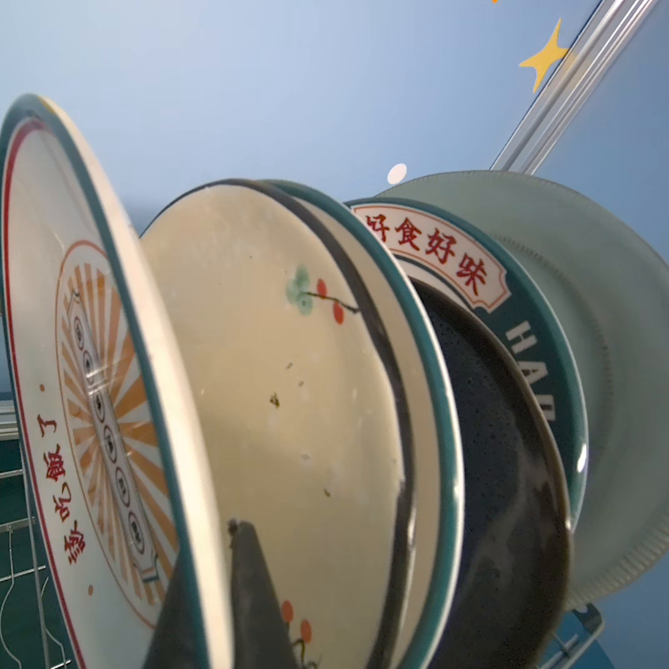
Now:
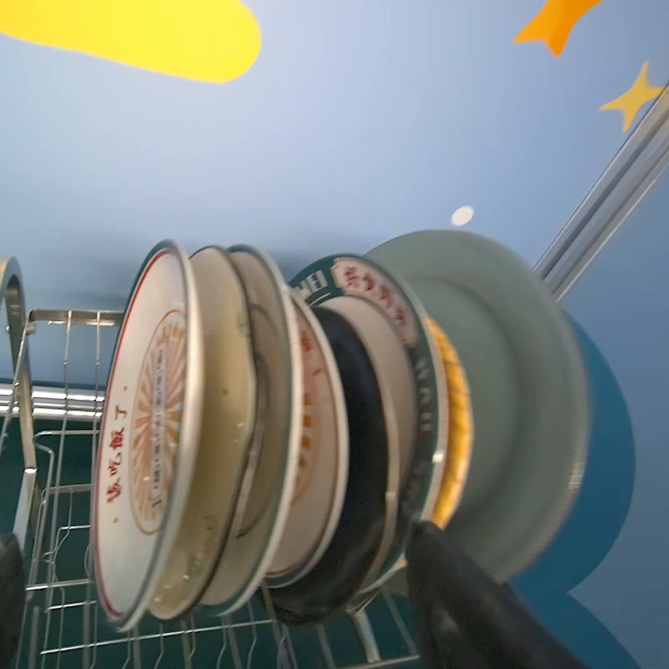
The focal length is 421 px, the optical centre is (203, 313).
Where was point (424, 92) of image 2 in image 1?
[376, 30]
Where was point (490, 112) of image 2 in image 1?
[432, 61]
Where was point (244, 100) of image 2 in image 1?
[185, 16]
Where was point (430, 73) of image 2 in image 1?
[384, 8]
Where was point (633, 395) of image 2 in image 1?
hidden
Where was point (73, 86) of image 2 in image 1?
out of view
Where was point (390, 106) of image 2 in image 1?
[342, 43]
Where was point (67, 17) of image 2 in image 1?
out of view
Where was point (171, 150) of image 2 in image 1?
[90, 78]
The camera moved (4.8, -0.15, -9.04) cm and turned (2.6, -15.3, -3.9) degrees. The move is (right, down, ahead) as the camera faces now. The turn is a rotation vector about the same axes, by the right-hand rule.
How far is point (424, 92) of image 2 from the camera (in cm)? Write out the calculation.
Same point in image 1: (376, 30)
Lens distortion: small, but non-square pixels can throw off triangulation
Depth ≈ 43.3 cm
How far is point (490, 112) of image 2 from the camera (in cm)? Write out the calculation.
Same point in image 1: (432, 61)
Lens distortion: small, but non-square pixels can throw off triangulation
Depth ≈ 45.1 cm
